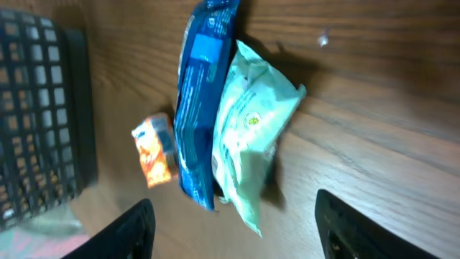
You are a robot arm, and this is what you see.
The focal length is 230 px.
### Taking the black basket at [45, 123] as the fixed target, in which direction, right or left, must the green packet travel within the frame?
left

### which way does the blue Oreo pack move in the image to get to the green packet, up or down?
down

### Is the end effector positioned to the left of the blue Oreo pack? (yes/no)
no

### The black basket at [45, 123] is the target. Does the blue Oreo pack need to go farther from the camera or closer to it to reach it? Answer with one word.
farther

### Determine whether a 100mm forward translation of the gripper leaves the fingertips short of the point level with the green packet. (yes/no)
no

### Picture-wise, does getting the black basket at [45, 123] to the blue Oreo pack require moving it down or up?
up

